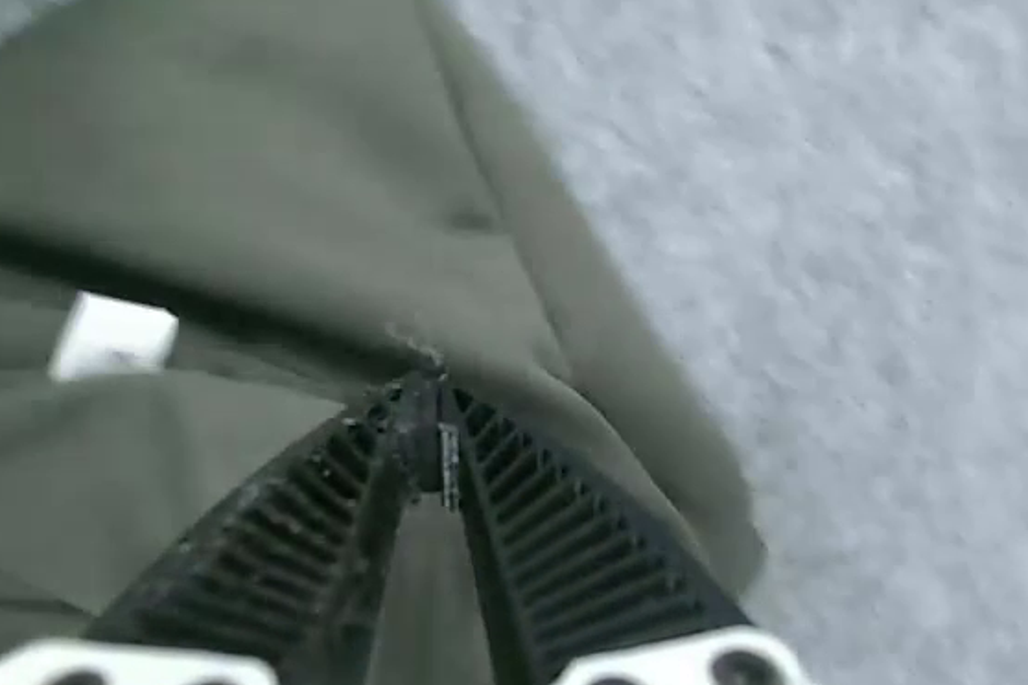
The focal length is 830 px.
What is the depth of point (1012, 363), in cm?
21.9
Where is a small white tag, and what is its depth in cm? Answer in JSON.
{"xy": [113, 337], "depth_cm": 15.3}
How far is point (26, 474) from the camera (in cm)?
15.3
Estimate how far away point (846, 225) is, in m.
0.204
